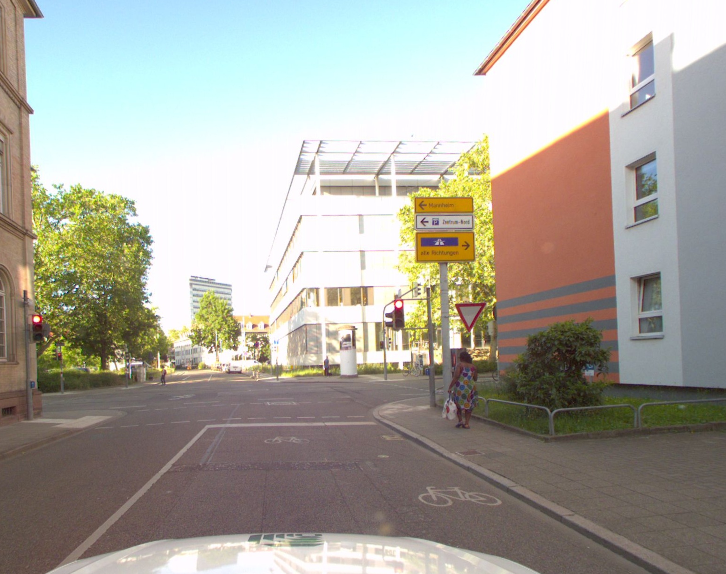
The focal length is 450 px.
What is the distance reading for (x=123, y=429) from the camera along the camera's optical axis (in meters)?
10.6

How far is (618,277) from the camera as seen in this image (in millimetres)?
13346

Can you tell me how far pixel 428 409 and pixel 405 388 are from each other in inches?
374

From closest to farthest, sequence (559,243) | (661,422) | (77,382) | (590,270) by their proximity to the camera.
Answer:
(661,422)
(590,270)
(559,243)
(77,382)

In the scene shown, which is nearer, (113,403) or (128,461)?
(128,461)

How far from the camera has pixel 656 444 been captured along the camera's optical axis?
24.3 feet

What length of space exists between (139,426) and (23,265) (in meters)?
6.90

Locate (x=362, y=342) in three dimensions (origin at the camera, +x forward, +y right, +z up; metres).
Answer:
(48.20, -0.34, -5.82)

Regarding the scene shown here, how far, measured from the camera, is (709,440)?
7.63 meters

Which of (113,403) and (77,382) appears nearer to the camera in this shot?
(113,403)

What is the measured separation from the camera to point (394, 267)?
139 feet

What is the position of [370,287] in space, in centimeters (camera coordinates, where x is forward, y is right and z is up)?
(4947, 33, -14)

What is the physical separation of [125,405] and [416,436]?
13.2 meters

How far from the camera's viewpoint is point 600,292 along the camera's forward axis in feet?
45.3

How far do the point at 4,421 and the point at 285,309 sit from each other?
54515 mm

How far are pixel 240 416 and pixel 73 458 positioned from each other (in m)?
5.38

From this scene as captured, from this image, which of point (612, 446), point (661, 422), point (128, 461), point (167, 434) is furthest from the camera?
point (167, 434)

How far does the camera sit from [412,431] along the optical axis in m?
9.60

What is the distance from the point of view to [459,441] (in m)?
8.27

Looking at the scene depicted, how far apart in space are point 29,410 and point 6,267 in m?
4.28

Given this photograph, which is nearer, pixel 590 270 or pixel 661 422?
pixel 661 422

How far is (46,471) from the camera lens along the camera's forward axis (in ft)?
19.9

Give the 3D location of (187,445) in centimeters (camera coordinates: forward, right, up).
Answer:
(778, -331, -292)
